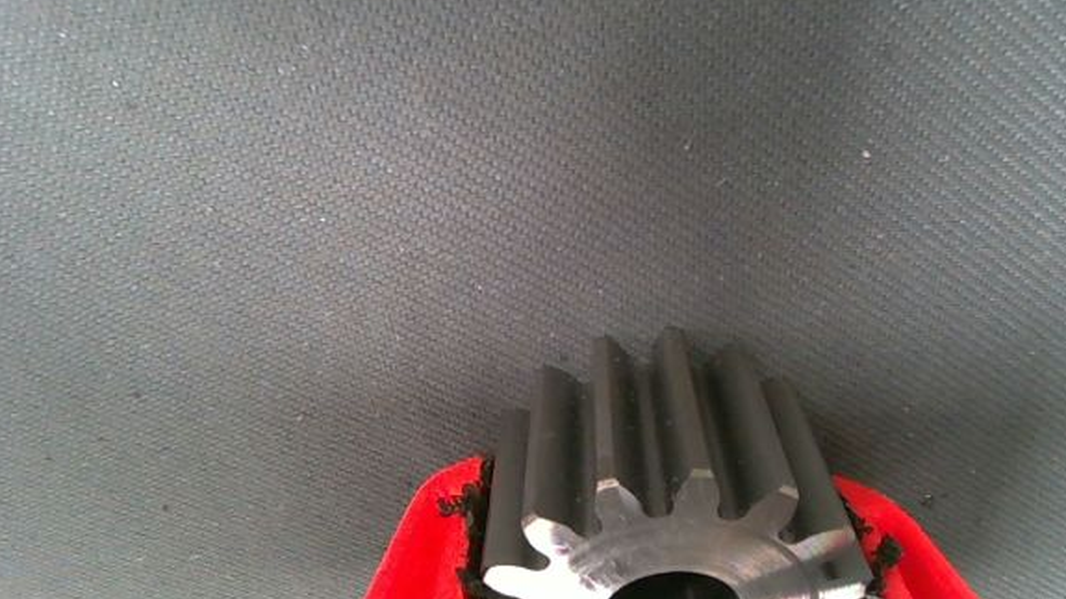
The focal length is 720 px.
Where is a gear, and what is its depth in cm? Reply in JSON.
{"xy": [672, 540], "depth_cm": 7.0}
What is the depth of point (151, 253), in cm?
7.9
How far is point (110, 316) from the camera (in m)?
0.083
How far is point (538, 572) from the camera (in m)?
0.072
